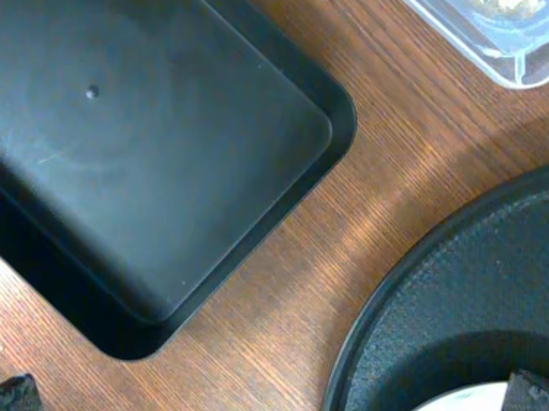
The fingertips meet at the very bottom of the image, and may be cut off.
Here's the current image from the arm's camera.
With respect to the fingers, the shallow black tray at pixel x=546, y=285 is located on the right.
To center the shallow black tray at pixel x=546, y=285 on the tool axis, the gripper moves 156 mm right and 77 mm down.
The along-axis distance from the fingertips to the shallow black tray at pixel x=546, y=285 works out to 160 mm.
